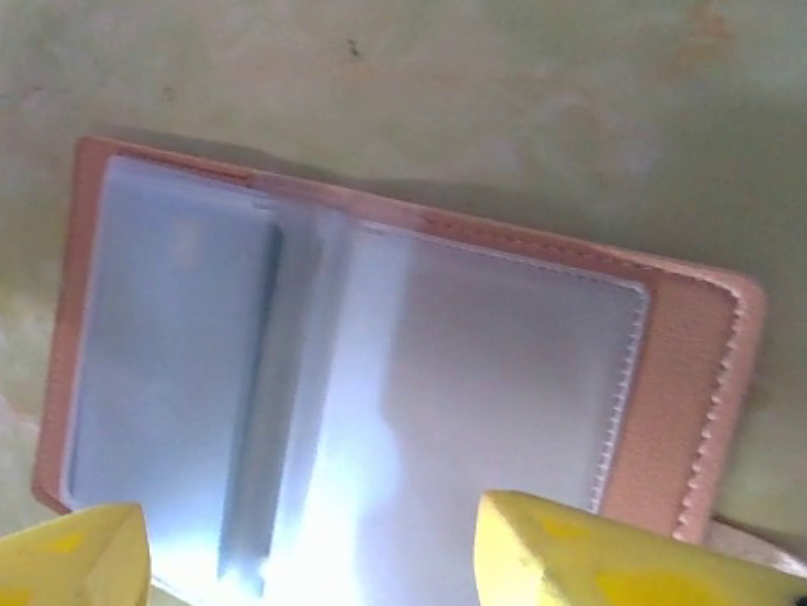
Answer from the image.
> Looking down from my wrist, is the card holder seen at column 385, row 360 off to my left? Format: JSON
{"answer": false}
